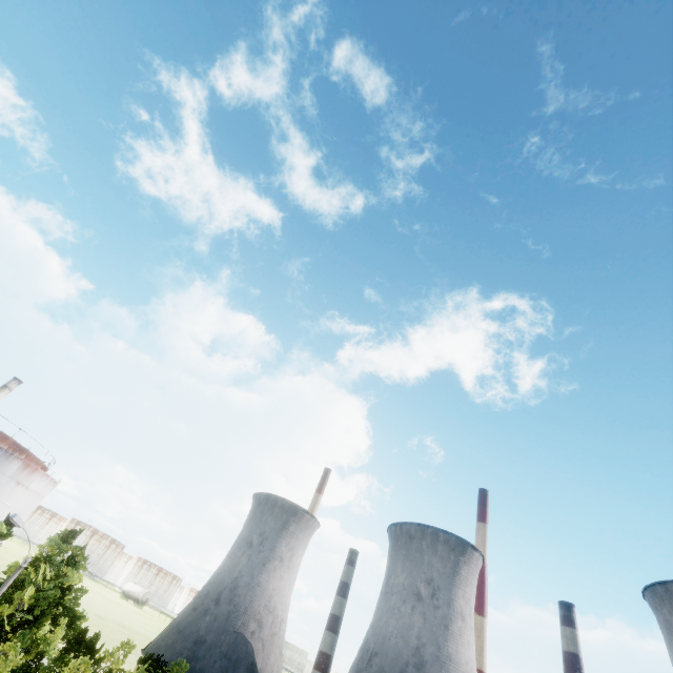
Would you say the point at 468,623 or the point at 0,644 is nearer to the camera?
the point at 0,644

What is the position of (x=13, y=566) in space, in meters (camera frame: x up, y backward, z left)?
(-14.76, -21.61, 20.77)

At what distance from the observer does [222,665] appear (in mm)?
76062

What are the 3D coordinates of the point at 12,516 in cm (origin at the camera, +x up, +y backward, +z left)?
(-980, -1828, 1762)

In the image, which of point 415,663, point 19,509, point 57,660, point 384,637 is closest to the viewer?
point 57,660

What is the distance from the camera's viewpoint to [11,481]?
51875 millimetres

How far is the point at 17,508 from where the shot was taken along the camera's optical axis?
5241cm

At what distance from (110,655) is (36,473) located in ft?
166

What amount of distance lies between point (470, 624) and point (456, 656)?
330 inches

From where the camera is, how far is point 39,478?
180ft

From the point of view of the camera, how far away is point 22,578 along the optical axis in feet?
72.7

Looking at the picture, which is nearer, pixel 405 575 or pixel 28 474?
pixel 28 474

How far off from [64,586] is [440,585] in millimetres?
77355

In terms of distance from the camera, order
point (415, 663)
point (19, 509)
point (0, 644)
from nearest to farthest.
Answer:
point (0, 644) < point (19, 509) < point (415, 663)

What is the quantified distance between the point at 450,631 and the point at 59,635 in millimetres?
76208

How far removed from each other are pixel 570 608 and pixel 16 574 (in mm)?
95535

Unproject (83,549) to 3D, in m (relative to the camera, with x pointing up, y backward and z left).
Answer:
(-15.59, -24.64, 18.52)

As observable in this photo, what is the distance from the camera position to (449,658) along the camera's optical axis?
2601 inches

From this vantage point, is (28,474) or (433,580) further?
(433,580)

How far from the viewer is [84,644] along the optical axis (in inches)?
699

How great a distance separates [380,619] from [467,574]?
73.6ft

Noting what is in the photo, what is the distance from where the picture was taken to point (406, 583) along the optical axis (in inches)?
3027
